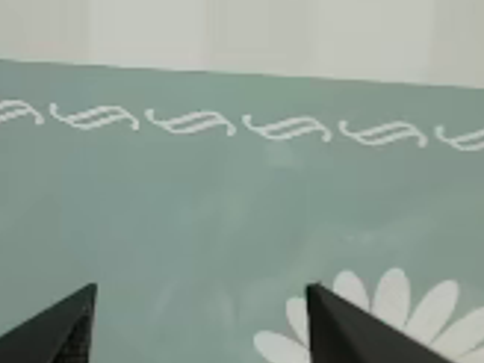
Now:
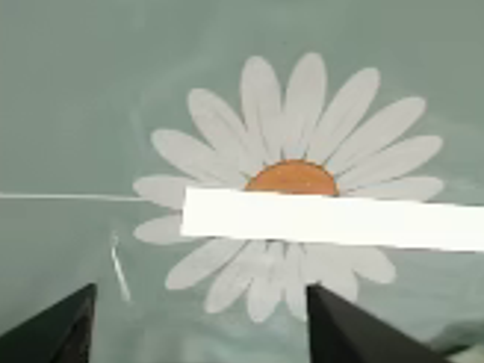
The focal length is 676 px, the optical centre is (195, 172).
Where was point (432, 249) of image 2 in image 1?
out of view
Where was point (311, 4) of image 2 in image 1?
[393, 220]
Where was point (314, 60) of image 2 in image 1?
[398, 268]
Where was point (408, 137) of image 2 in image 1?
out of view
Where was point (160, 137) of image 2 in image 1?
[258, 333]
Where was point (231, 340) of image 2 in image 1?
out of view
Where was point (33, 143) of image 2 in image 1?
[145, 335]
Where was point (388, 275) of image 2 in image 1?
out of view
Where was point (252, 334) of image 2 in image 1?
out of view
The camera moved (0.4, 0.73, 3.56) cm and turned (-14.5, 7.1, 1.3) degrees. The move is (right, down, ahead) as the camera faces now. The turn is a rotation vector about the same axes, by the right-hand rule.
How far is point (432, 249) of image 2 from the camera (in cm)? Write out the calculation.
Same point in image 1: out of view, so can't triangulate
Depth by eye ≈ 29.2 cm
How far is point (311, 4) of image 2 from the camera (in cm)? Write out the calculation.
Same point in image 1: (393, 220)
Lens distortion: small
Corrected for the turn = (393, 220) rotated by (14.5, -7.1, -1.3) degrees = (306, 45)
Parallax in y = 45 - 4 = 41 px
Pixels from centre = 45 - 172 = -127 px
Depth = (focal length · move down - pixels from centre · move ahead) / parallax = (676 · 0.73 - (-127) · 3.56) / 41 = (493.48 - (-452.12)) / 41 = 945.6 / 41 = 23.1 cm
